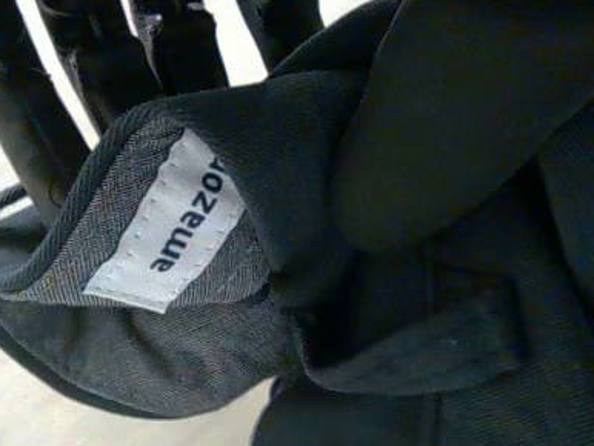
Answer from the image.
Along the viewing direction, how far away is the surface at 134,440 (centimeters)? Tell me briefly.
The range from the camera to the surface at 134,440 is 59 centimeters.

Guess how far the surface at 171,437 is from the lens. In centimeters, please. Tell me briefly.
Looking through the camera, the surface at 171,437 is about 60 centimeters away.

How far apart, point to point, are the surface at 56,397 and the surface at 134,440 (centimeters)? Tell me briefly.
Measured point to point, the surface at 56,397 and the surface at 134,440 are 9 centimeters apart.

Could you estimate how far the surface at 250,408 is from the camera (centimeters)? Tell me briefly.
In camera coordinates, the surface at 250,408 has a depth of 62 centimeters.

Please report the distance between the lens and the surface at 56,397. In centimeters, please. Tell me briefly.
The range from the camera to the surface at 56,397 is 60 centimeters.

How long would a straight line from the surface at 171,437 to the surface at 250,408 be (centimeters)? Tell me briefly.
As the crow flies, the surface at 171,437 to the surface at 250,408 is 8 centimeters.

